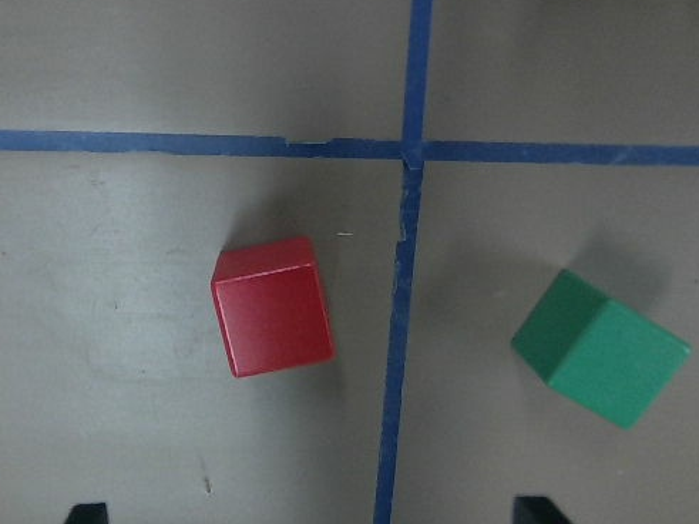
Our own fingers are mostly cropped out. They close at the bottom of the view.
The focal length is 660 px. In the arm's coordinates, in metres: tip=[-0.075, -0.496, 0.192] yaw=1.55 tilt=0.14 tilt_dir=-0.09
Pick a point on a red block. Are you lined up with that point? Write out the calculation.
Red block: pixel (268, 292)
Going straight down, the gripper lands at: (286, 325)
Error right in the picture ≈ -0.008 m
Error up in the picture ≈ 0.016 m
Picture right, in the arm's axes = (cos(yaw), sin(yaw)) = (cos(1.55), sin(1.55)) = (0.021, 1.000)
Picture up, in the arm's axes = (-sin(yaw), cos(yaw)) = (-1.000, 0.021)
Move = error right * picture right + error up * picture up = -0.008 * (0.021, 1.000) + 0.016 * (-1.000, 0.021) = (-0.016, -0.008) m
New position = tip + move = (-0.075, -0.496) + (-0.016, -0.008) = (-0.091, -0.504) m
Length of the move = sqrt((-0.016)^2 + (-0.008)^2) = 0.018 m
Lined up (within 0.02 m)? 0.018 < 0.02, so yes
